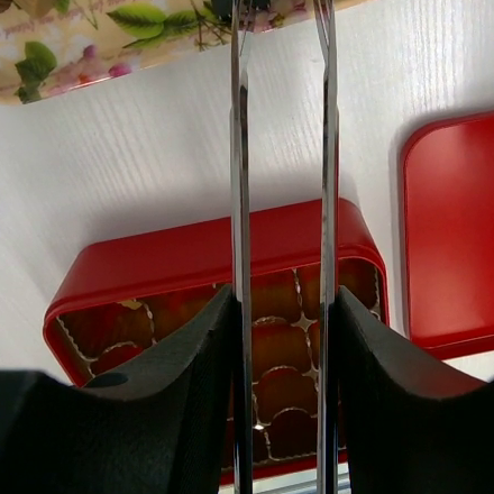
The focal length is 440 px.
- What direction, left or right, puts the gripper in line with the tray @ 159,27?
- For the tray @ 159,27, it's left.
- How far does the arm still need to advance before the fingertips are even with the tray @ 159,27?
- 12.8 centimetres forward.
